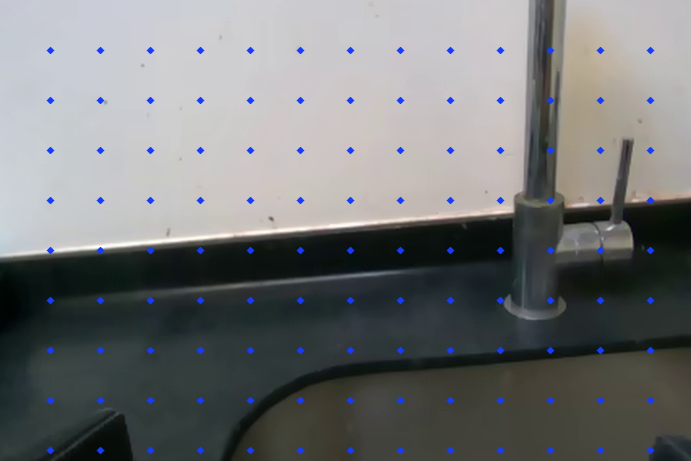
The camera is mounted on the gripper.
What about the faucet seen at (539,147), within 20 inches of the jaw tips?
Yes.
